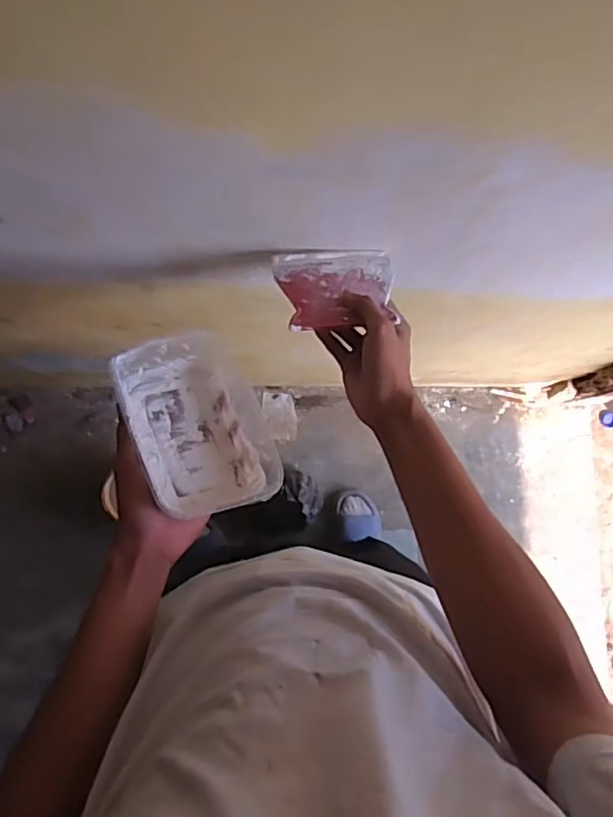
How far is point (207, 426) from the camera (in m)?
0.510
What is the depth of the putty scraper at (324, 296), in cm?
58.0
